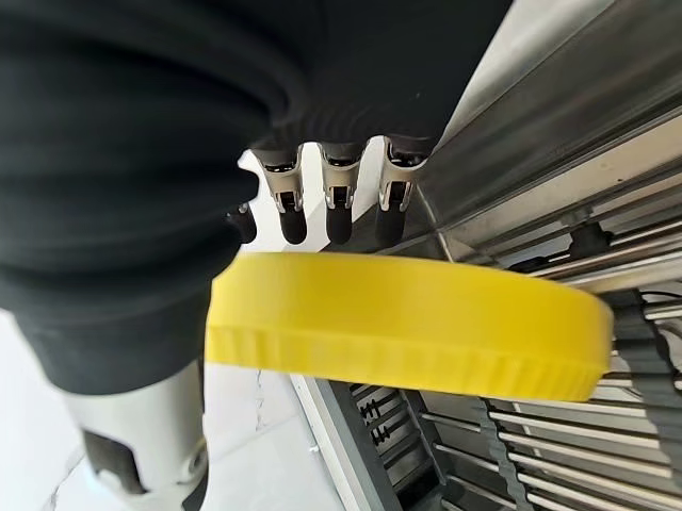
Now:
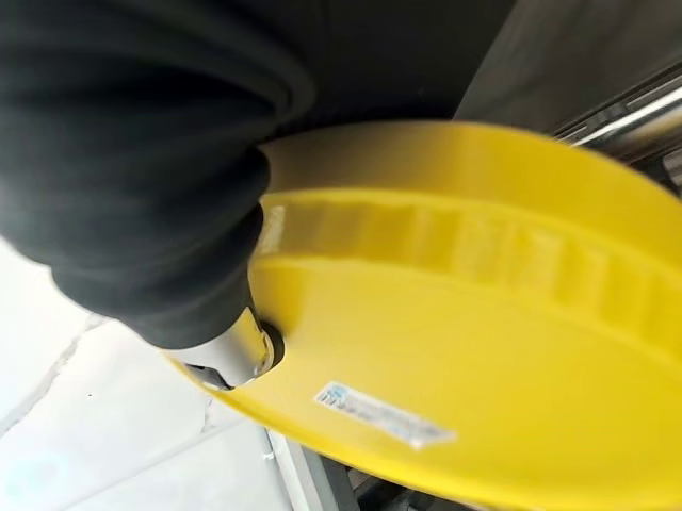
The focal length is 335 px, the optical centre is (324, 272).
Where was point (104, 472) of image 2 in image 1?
hidden
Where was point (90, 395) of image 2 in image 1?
hidden
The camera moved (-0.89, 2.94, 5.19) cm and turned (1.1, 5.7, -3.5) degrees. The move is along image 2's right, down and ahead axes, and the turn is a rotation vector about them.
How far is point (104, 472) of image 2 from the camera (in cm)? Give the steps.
Match in image 1: hidden, so can't triangulate
Depth ≈ 30.4 cm
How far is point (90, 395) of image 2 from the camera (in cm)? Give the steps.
Match in image 1: hidden, so can't triangulate
Depth ≈ 30.5 cm
